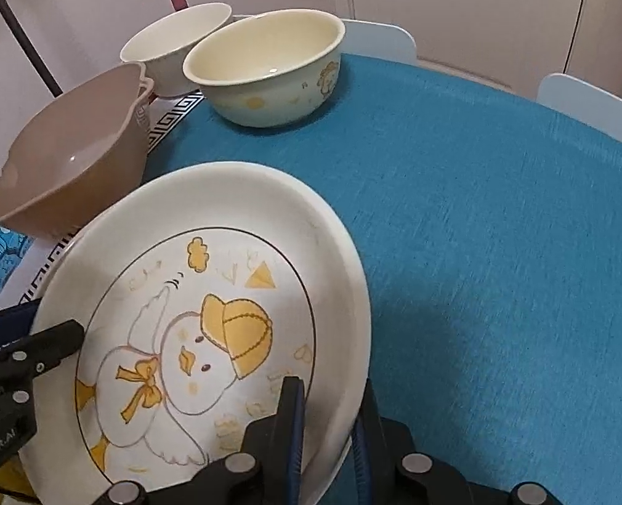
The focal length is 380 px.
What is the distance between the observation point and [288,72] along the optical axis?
0.204 metres

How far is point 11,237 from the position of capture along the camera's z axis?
27.0 centimetres

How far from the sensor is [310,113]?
0.245m

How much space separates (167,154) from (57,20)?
0.577m

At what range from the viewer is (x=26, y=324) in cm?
14.1

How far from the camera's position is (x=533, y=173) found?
0.649 feet

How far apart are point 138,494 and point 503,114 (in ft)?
0.916

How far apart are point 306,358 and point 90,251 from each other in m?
0.119

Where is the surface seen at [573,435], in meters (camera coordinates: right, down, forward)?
(0.116, 0.078, 0.123)

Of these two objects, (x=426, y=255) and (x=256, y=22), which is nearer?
(x=426, y=255)

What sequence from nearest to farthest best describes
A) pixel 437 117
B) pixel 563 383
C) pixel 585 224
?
1. pixel 563 383
2. pixel 585 224
3. pixel 437 117

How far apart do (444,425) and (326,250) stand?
89 millimetres

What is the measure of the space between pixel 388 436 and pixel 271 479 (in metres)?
0.030

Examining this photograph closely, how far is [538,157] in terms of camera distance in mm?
204

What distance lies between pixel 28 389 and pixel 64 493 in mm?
46

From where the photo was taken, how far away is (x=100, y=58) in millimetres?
627

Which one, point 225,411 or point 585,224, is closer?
point 225,411

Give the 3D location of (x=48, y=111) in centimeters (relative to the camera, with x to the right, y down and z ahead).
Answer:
(-24.2, -13.8, 27.2)

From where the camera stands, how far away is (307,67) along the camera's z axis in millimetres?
207

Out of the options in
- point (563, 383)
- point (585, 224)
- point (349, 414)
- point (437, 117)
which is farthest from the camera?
point (437, 117)

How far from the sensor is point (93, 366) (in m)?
0.154

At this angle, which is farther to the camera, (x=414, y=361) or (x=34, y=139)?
(x=34, y=139)

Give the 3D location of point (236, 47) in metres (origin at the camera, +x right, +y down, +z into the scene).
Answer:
(-0.058, -0.161, 0.261)
